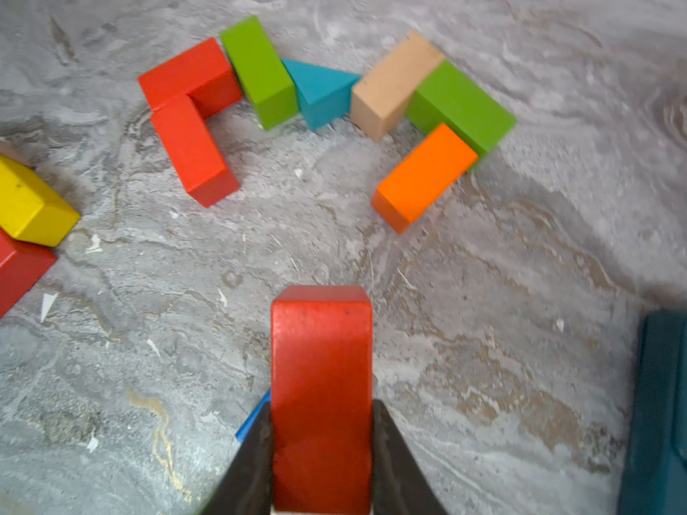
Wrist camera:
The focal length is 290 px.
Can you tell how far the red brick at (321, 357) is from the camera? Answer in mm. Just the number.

81

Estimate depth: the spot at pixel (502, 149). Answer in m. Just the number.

0.216

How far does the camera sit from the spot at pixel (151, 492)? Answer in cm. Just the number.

17.3

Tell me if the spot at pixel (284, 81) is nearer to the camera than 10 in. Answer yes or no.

yes

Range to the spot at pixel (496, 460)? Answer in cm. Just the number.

18.3

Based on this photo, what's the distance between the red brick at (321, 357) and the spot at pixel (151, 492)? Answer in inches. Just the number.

7.2

